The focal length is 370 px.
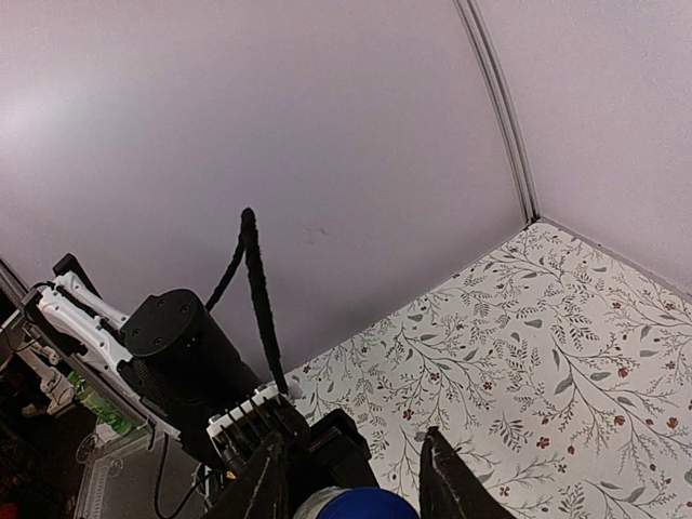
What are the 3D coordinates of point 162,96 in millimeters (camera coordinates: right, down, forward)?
(-302, -263, 512)

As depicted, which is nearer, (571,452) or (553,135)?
(571,452)

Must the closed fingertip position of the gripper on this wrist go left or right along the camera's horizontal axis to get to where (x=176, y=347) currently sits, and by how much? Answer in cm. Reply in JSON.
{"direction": "left", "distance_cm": 9.7}

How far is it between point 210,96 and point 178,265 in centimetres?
30.4

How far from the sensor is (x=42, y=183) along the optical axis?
19.33 inches

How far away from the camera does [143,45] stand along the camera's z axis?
1.536 ft

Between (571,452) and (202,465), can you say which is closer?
(571,452)

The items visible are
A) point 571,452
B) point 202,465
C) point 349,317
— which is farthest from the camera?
point 349,317

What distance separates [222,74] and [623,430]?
773 mm

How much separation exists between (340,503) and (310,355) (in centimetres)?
72.1

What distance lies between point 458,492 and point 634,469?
1.418 ft

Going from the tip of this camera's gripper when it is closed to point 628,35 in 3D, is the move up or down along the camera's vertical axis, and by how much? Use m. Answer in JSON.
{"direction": "up", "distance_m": 0.340}

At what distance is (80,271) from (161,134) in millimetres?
276

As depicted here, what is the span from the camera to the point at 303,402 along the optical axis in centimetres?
63.2

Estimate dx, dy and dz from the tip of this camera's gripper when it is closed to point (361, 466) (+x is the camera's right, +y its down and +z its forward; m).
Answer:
(0.006, 0.059, 0.083)

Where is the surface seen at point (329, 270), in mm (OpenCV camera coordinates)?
(-36, 25, 718)

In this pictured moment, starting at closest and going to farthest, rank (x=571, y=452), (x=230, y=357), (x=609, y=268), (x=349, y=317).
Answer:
(x=230, y=357) → (x=571, y=452) → (x=609, y=268) → (x=349, y=317)

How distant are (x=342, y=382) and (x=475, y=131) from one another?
0.549 m

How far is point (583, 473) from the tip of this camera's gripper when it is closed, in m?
0.413

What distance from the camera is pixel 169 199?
0.580m

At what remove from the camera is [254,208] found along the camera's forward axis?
63.0 cm

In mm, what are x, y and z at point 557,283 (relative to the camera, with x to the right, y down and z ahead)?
(370, 46, 579)

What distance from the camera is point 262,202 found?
631mm

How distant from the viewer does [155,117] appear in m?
0.521

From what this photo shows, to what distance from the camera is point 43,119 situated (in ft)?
1.481

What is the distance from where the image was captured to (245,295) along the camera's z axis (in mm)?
687

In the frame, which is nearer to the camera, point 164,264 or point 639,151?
point 639,151
